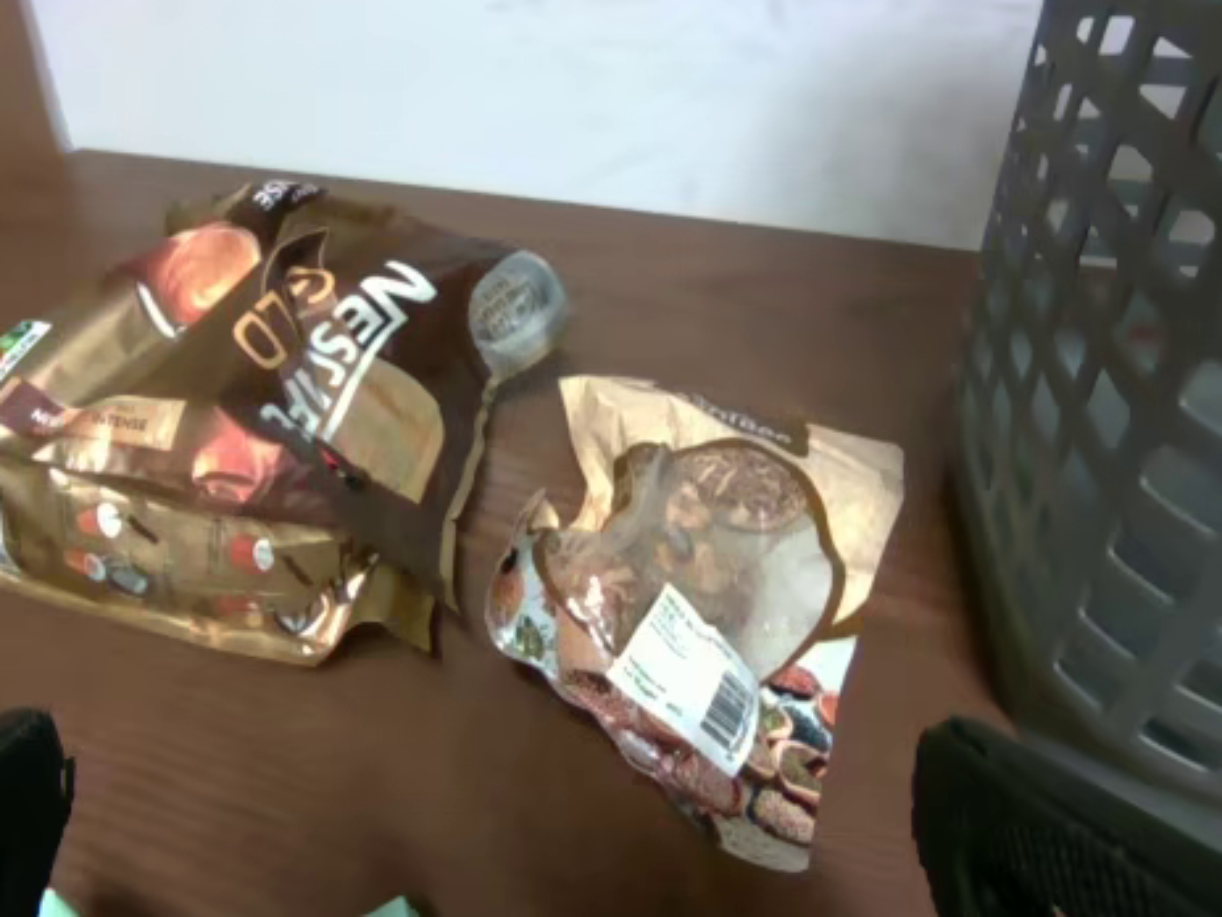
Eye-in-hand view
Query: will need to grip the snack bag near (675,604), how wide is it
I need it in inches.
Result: about 5.0 in
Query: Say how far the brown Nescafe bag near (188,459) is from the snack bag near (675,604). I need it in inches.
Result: about 6.4 in
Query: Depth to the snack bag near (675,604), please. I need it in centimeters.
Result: about 27.6 cm
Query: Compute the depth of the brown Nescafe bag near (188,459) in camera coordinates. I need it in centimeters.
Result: about 27.0 cm
